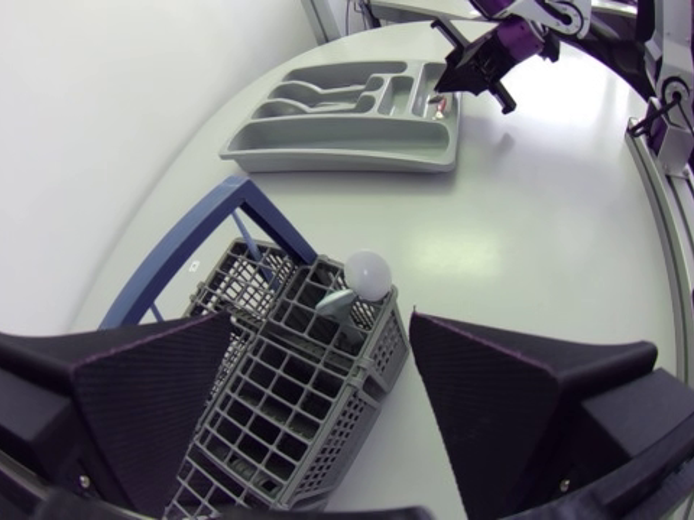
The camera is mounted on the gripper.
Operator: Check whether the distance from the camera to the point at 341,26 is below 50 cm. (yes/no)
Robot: no
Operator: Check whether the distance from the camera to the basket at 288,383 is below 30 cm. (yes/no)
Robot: yes
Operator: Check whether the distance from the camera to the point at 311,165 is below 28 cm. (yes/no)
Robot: no
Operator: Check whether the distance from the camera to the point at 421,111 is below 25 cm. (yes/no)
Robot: no
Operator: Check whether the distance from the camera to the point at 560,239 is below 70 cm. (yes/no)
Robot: yes
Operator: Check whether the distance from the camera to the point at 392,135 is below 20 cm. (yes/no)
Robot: no
